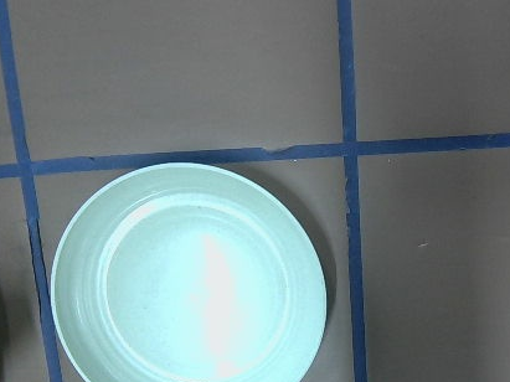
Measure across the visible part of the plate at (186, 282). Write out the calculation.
True size: about 19.8 cm
Opposite edges: (51, 281), (325, 308)
Size in the image = sqrt((325 - 51)^2 + (308 - 281)^2) = 275 px
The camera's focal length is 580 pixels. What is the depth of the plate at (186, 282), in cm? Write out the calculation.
Distance = focal length * true size / size in the image = 580 * 19.8 / 275 = 41.8 cm
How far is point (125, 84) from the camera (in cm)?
41.3
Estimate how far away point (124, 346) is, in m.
0.440
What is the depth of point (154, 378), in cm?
44.4
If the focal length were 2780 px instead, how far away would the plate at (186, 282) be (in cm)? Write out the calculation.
Distance = focal length * true size / size in the image = 2780 * 19.8 / 275 = 200.2 cm
